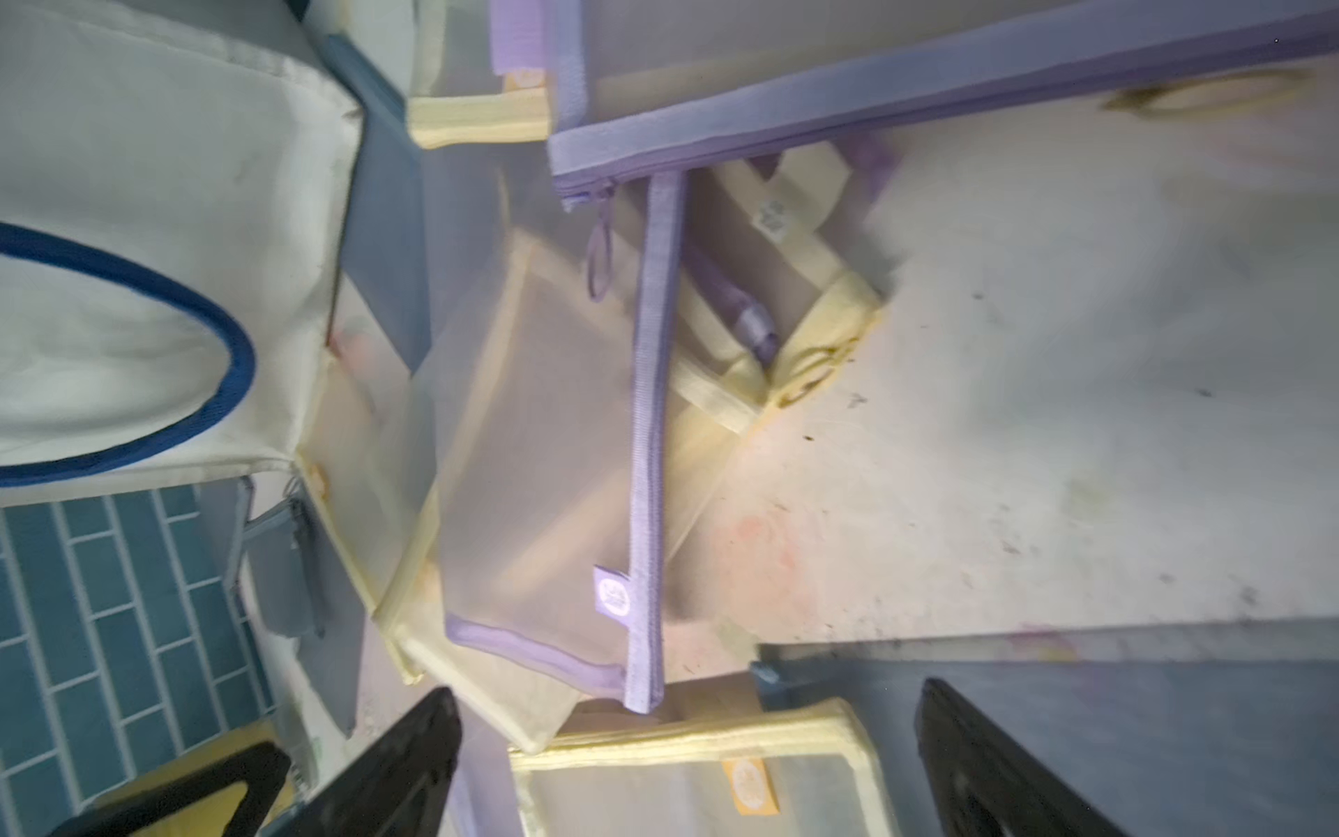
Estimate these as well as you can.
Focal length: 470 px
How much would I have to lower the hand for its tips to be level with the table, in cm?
The tips are 9.2 cm up.
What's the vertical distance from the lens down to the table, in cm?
The camera is at 16.2 cm.
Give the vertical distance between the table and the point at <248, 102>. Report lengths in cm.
Its height is 5.2 cm.
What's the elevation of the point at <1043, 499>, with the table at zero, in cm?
Its height is 0.0 cm.
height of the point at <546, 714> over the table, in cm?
Its height is 2.5 cm.
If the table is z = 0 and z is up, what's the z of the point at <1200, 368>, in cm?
Its height is 0.0 cm.
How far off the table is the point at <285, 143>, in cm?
Its height is 3.5 cm.
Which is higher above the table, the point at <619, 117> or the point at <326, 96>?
The point at <619, 117> is higher.
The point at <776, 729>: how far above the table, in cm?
Its height is 1.9 cm.
